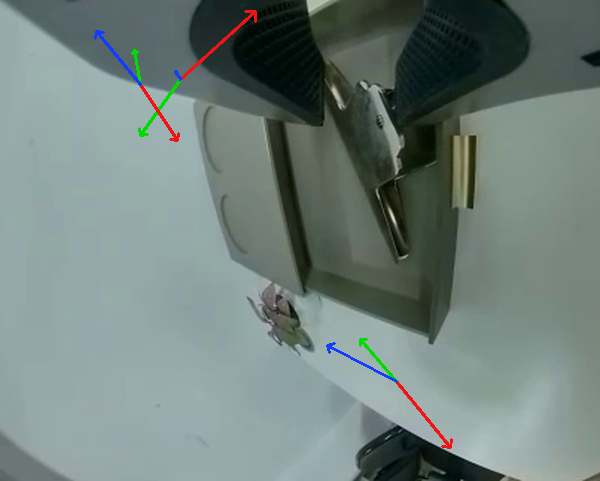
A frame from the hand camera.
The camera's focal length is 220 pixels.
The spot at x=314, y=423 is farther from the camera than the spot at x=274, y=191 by 520 mm.
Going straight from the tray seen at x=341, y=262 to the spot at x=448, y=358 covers 151 mm.
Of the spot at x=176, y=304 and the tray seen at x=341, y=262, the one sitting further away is the spot at x=176, y=304.
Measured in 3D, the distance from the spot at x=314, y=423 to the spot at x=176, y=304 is 741 mm.
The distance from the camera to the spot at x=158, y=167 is 292 mm.
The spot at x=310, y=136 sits 206 mm from the camera.
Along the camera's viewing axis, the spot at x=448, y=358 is 177 mm out.
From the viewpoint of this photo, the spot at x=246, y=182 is 243 mm away.
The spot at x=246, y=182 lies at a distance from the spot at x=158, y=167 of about 151 mm.
